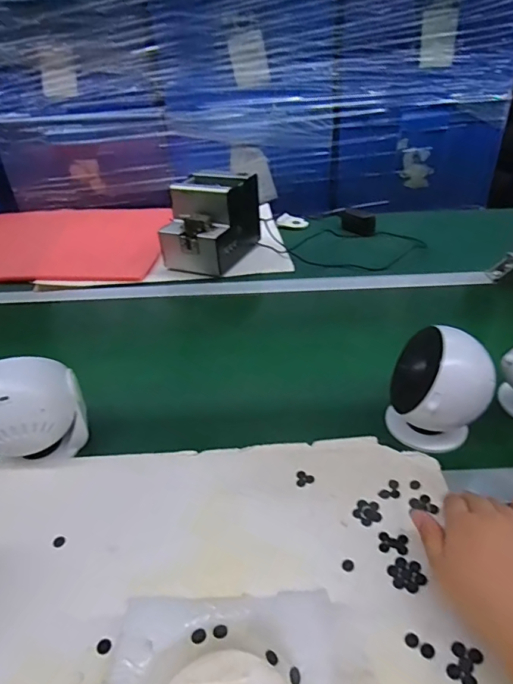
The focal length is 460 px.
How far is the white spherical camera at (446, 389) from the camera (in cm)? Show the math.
Opposite edges: (440, 324), (440, 453)
Physical size ~ 13.3 cm
Apparent size = 453 - 324 = 129 px
Depth = focal length * physical size / apparent size = 460 * 13.3 / 129 = 47.4 cm
